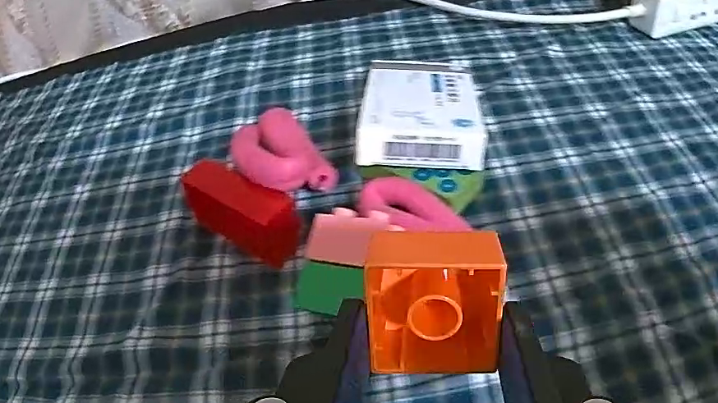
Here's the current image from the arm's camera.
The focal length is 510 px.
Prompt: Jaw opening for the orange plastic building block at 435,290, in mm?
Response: Roughly 31 millimetres

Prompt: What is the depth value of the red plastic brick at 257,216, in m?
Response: Roughly 0.215 metres

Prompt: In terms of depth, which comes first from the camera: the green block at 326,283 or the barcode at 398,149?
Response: The green block

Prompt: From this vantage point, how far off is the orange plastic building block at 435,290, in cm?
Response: Roughly 11.0 centimetres

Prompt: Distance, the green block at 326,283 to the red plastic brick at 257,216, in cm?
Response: Roughly 5.5 centimetres

